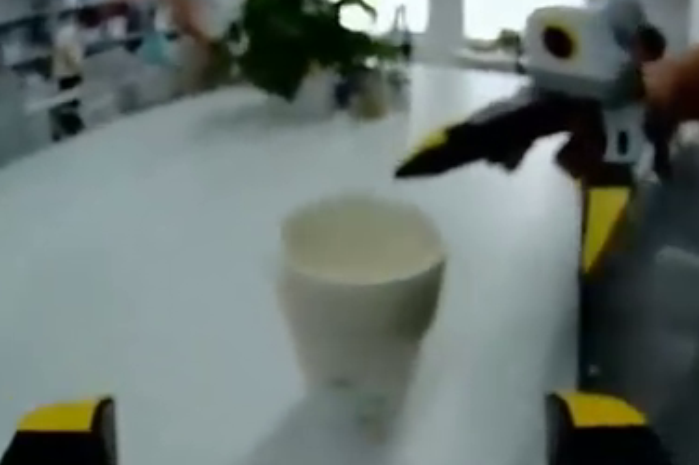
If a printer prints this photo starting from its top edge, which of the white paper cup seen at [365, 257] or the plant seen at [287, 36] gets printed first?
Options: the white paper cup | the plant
the plant
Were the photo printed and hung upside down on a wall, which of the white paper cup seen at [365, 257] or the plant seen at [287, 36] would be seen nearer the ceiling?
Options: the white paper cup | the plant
the white paper cup
